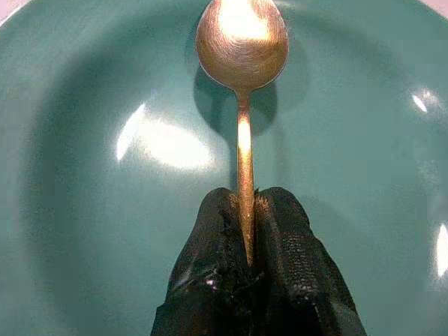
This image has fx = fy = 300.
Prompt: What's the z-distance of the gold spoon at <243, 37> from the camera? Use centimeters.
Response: 11.3 cm

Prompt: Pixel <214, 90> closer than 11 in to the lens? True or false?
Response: true

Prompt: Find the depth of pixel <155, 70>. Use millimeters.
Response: 123 mm

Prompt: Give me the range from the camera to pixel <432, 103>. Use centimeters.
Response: 13.0 cm

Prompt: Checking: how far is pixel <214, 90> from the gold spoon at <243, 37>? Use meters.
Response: 0.026 m

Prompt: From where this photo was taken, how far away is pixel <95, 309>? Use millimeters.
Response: 94 mm

